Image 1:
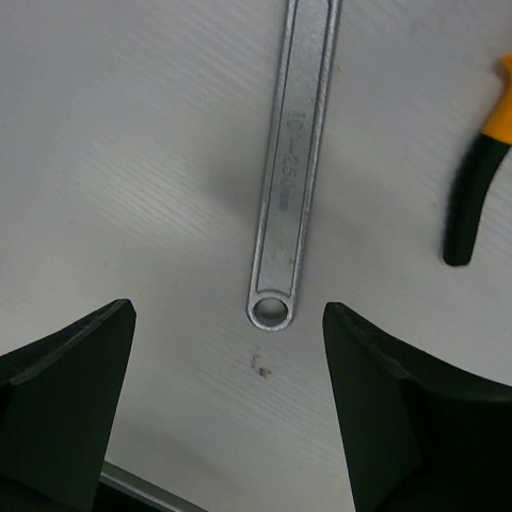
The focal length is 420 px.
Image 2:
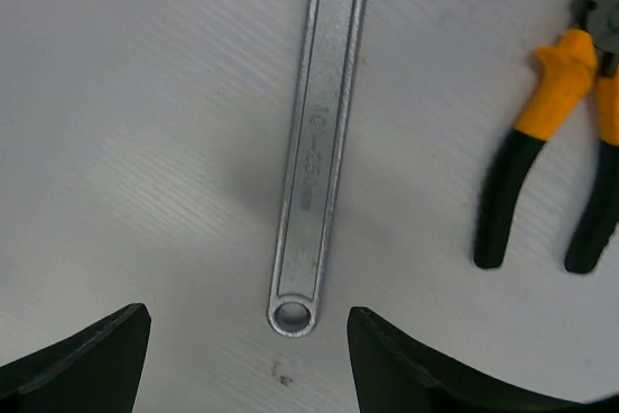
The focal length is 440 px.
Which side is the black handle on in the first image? right
